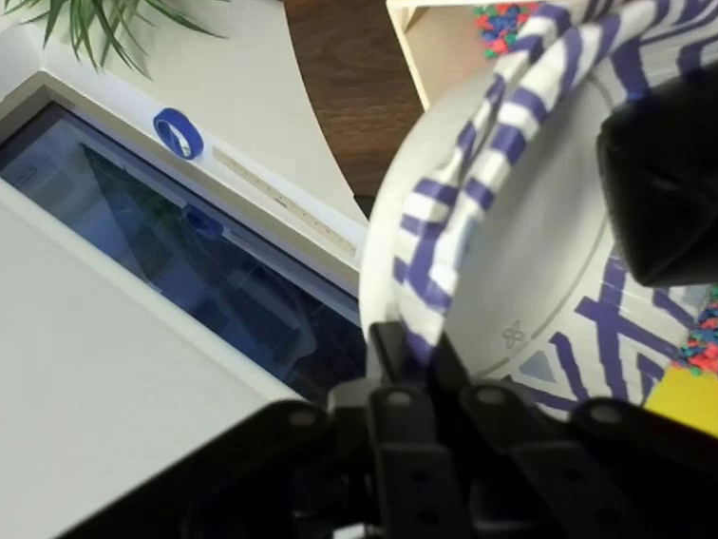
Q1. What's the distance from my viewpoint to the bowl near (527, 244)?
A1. 20.5 centimeters

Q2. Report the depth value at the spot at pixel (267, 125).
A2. 111.8 centimeters

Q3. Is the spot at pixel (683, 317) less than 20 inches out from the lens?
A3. yes

